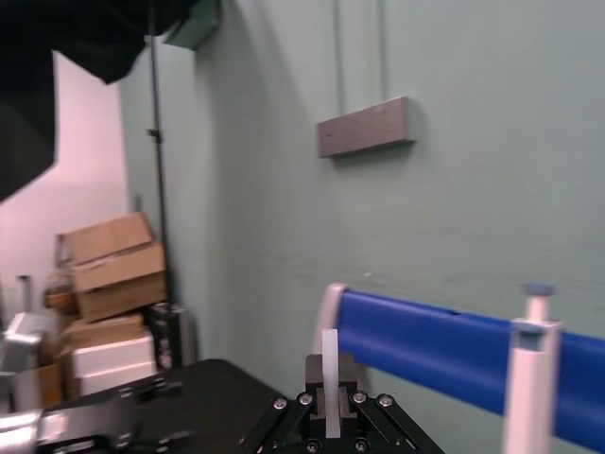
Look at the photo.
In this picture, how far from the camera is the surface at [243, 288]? 135.6 centimeters
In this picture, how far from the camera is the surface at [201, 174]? 154.6 centimeters
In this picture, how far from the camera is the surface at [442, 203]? 72.2 centimeters
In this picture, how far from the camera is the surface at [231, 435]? 59.2 centimeters
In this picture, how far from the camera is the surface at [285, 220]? 112.5 centimeters
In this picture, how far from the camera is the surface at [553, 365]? 23.9 centimeters
